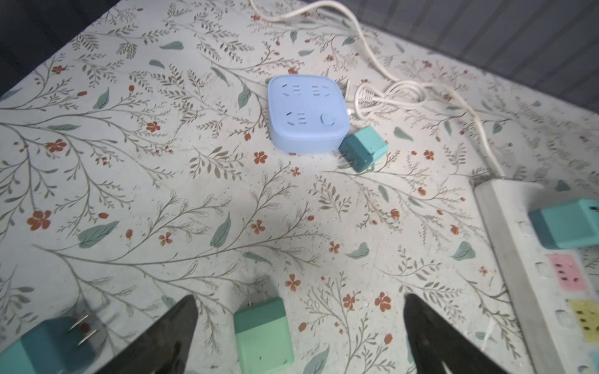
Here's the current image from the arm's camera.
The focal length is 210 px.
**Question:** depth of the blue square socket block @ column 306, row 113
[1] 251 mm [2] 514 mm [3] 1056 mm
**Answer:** 1

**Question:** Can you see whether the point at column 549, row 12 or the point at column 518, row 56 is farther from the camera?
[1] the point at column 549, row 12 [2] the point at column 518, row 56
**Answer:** 2

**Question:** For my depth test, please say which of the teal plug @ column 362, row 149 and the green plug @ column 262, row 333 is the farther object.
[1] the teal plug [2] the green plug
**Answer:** 1

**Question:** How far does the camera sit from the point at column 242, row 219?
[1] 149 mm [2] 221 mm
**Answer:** 2

